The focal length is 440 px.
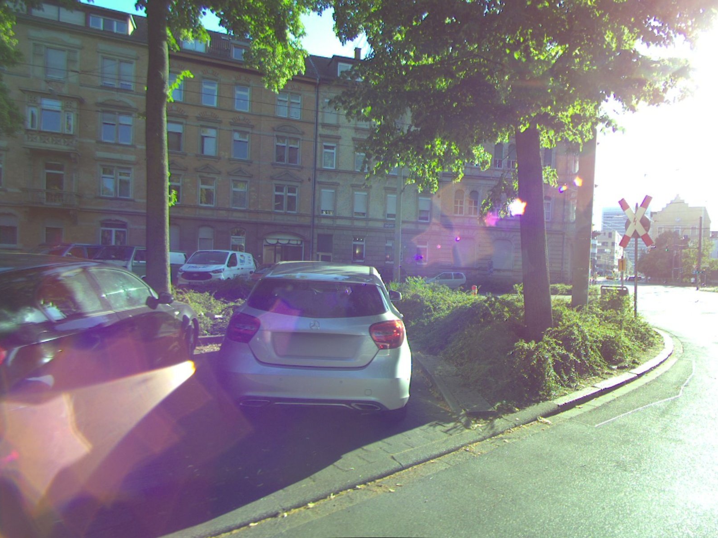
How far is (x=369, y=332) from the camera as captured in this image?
3.82 meters

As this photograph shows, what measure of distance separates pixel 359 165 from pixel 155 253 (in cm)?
390

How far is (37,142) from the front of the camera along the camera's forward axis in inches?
1137

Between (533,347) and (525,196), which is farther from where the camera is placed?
(525,196)

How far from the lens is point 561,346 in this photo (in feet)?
20.1

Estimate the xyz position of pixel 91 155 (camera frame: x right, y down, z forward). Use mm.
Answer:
(-17902, -7283, 30627)

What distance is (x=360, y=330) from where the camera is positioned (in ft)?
12.4

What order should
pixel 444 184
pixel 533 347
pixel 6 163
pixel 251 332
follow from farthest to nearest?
pixel 444 184 > pixel 6 163 > pixel 533 347 > pixel 251 332

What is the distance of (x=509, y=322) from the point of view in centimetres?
608

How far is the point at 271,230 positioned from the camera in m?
35.0

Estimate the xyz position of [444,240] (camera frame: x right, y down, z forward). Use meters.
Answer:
(7.39, -2.37, 38.09)

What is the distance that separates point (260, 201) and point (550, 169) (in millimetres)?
29044

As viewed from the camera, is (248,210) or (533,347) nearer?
(533,347)

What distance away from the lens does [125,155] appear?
31.3 meters

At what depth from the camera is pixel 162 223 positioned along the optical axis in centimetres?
782

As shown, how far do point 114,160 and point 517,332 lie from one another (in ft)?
105

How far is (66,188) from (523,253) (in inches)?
1244

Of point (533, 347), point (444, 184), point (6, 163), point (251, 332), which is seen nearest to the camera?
point (251, 332)

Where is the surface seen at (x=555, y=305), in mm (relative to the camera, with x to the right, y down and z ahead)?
(3859, 692, 8462)

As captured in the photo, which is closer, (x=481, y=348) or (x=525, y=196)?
(x=481, y=348)

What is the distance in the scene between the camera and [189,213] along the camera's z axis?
32.7m

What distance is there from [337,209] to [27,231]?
20751 mm

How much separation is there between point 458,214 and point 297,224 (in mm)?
13982
